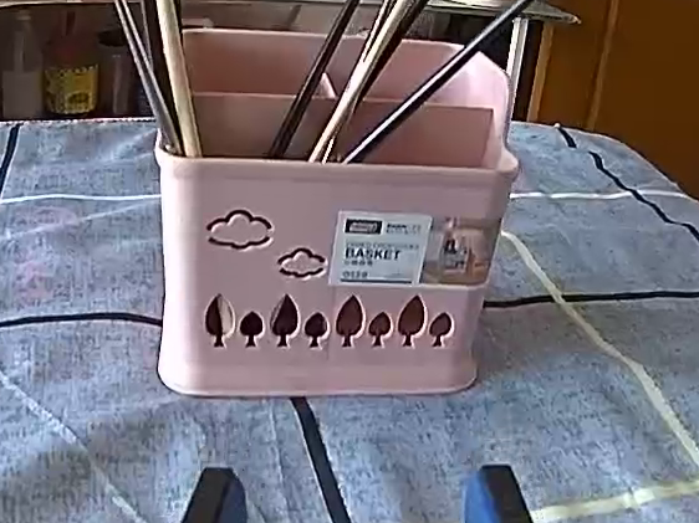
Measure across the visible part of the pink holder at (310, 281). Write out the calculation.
Physical size ≈ 13.9 cm
Edge pixels: (162, 212), (504, 212)
Size in the image = 504 - 162 = 342 px
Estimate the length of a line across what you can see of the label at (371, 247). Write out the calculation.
Physical size ≈ 3.9 cm
Edge pixels: (332, 246), (426, 250)
Size in the image = √((426 - 332)² + (250 - 246)²) = 94 px
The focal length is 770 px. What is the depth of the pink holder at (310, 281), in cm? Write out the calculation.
Depth = focal length × physical size / size in the image = 770 × 13.9 / 342 = 31.3 cm
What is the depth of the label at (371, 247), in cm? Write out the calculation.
Depth = focal length × physical size / size in the image = 770 × 3.9 / 94 = 31.9 cm
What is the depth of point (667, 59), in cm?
159.9
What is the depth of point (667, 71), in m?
1.615
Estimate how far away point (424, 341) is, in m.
0.344
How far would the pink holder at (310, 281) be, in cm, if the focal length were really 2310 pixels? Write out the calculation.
Depth = focal length × physical size / size in the image = 2310 × 13.9 / 342 = 93.9 cm
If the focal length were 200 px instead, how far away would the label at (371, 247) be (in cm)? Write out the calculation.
Depth = focal length × physical size / size in the image = 200 × 3.9 / 94 = 8.3 cm
